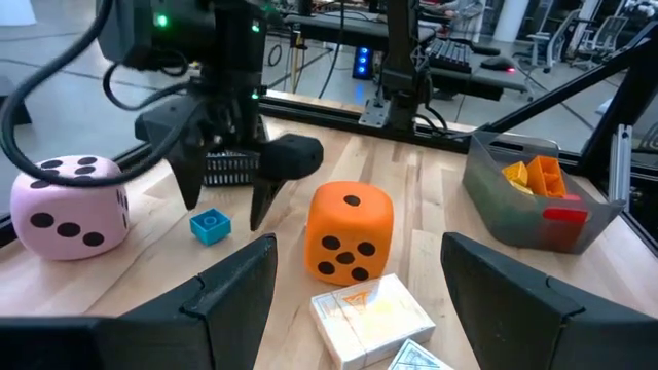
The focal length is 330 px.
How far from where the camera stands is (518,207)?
39.4cm

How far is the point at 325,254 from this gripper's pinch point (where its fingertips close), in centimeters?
21.1

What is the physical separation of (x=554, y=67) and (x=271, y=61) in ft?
13.862

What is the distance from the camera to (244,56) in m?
0.293

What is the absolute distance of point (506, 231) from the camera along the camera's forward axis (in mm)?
416

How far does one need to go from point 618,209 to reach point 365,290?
12.30 inches

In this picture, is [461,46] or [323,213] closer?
[323,213]

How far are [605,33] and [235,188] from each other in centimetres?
608.7

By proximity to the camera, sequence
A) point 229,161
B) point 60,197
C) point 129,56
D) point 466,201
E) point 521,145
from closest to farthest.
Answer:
point 129,56, point 60,197, point 229,161, point 466,201, point 521,145

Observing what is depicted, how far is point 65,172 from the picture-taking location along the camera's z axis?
0.316 m

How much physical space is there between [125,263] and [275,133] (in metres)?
0.370

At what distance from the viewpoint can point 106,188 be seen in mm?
314

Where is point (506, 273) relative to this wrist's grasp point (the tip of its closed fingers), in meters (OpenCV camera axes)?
(0.029, 0.000, -0.035)

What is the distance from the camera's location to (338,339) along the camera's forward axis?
0.265 metres

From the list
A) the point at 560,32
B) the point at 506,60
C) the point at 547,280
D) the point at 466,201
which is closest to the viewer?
the point at 547,280

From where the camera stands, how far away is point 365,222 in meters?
0.299

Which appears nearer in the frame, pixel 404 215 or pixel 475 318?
pixel 475 318

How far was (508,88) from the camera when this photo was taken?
0.999 meters

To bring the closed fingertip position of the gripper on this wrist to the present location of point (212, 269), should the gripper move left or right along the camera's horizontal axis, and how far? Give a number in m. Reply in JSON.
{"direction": "left", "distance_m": 0.038}

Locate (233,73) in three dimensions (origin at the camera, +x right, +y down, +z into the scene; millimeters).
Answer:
(-87, -101, 293)

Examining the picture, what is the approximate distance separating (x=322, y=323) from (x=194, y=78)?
242 millimetres

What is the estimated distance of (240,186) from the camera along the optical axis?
18.56 inches

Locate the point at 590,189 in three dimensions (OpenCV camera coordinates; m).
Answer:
(0.456, 0.003, 0.581)

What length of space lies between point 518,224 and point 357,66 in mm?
4345

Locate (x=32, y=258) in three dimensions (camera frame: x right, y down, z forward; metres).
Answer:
(-0.296, 0.070, 0.325)

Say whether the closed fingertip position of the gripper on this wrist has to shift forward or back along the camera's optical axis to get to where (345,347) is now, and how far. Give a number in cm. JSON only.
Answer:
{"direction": "forward", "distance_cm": 15.0}
